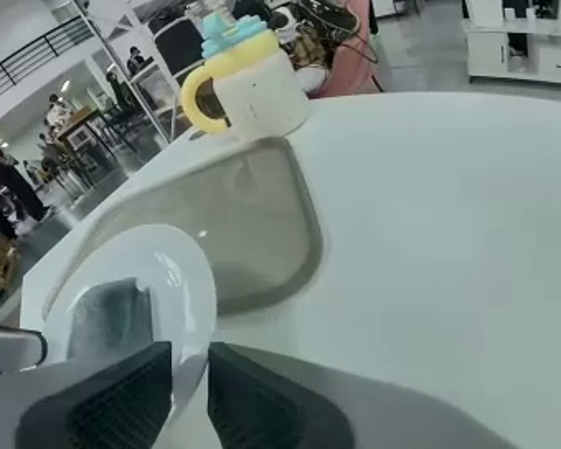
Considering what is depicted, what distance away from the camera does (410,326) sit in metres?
0.143

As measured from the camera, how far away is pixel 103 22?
125.9cm

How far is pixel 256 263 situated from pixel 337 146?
17.7 cm

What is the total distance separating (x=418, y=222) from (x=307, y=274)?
93 mm

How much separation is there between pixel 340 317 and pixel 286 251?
0.223 ft

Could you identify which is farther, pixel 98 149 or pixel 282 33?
pixel 98 149

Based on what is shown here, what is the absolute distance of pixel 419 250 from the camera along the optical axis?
176 mm

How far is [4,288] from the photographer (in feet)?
4.343

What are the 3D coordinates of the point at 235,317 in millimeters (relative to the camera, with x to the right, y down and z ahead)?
(-31, 69, 177)

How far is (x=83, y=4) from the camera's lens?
1172 mm

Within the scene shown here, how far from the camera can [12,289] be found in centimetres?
131.3

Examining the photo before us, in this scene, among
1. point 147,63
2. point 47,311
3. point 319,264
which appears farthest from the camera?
point 147,63

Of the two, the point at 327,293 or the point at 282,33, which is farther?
the point at 282,33

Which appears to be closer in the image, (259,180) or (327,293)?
(327,293)

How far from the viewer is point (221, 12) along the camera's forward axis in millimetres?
270

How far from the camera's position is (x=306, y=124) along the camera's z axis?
1.190 feet

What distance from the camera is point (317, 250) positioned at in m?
0.197

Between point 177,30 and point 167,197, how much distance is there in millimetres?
309

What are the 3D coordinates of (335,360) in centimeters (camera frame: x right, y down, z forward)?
(3.5, 7.8, 14.1)

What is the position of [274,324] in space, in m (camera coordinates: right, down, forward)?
(-0.002, 0.067, 0.167)

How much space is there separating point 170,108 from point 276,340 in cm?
212.6

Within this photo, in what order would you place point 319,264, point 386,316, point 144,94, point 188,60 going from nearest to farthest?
point 386,316 → point 319,264 → point 188,60 → point 144,94

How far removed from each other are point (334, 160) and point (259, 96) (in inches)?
5.45
